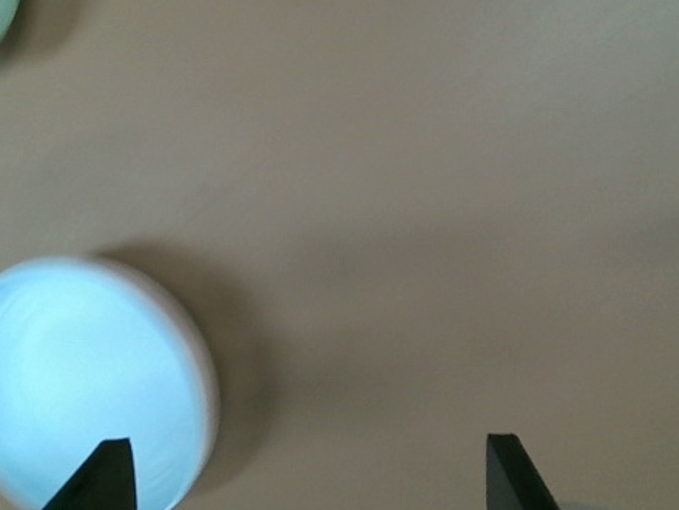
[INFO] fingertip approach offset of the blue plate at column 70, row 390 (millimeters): 249
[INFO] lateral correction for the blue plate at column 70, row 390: left
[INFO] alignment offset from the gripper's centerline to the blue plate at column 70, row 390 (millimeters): 185 to the left, 83 down
